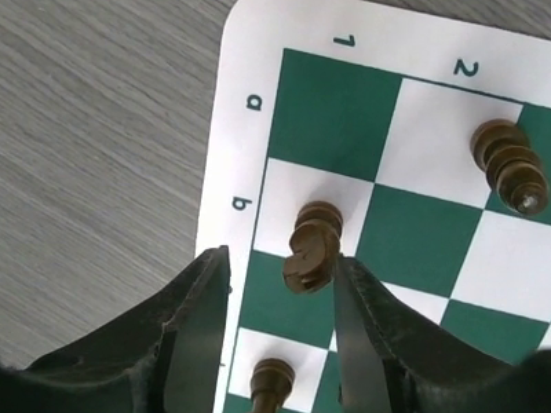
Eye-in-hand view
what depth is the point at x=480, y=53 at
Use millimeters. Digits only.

155

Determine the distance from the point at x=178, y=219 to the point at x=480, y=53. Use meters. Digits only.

0.117

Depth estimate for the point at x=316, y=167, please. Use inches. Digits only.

7.1

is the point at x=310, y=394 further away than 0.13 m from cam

yep

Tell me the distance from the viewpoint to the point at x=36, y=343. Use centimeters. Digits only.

24.3

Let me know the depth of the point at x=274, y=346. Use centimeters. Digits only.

21.7

